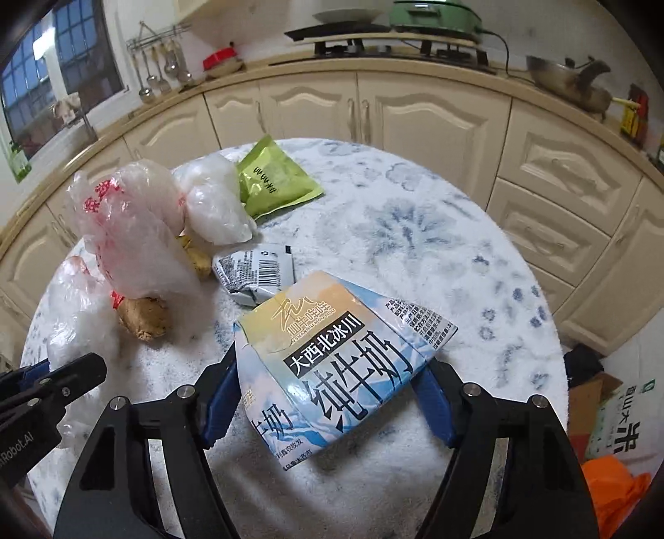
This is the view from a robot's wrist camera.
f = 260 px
[request] Quick sanity check: pixel (325, 407) more than 0.04 m out from the camera?
1: No
2: Yes
[reply] 2
[request] What distance is pixel (298, 214) from the camera at?
1: 0.795 m
2: 0.198 m
3: 1.592 m
4: 0.397 m
[reply] 2
[request] By how much does the camera's distance to pixel (435, 248) exceed its distance to pixel (423, 429)?
1: 0.535 m
2: 0.066 m
3: 0.133 m
4: 0.266 m
[reply] 2
[request] So how far away from us is pixel (490, 202) in this picture?
1: 0.126 m
2: 0.576 m
3: 1.229 m
4: 0.270 m
[reply] 2
[request] I'd like the distance from the camera to pixel (138, 147).
1: 2.402 m
2: 1.359 m
3: 0.769 m
[reply] 3
